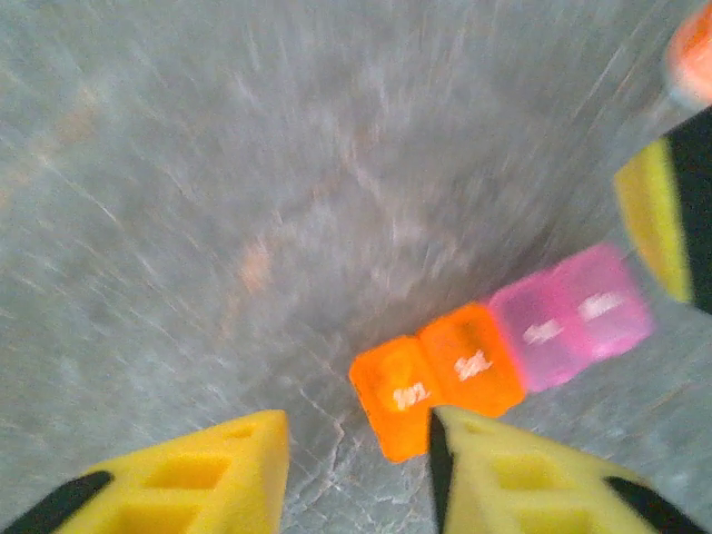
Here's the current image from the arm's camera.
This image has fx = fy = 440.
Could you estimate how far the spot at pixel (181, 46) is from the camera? about 7.6 inches
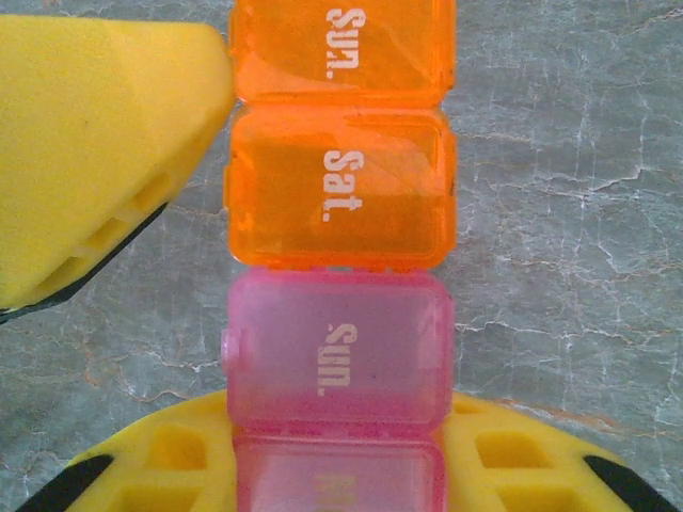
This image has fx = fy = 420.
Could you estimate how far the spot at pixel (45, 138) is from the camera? about 2.9 inches
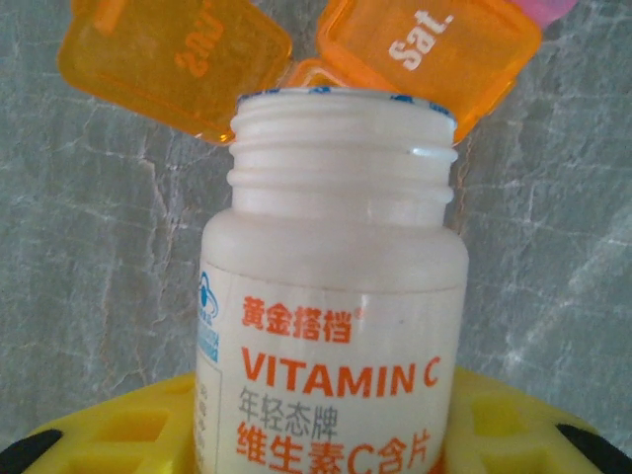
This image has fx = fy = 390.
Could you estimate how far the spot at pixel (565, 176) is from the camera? about 3.9 inches
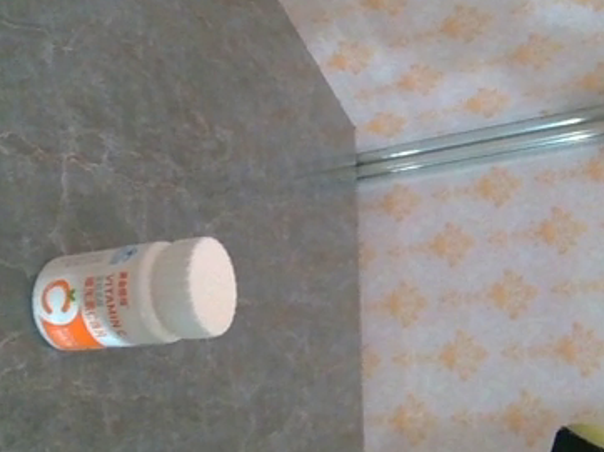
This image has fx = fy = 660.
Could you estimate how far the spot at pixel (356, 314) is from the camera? about 29.5 inches
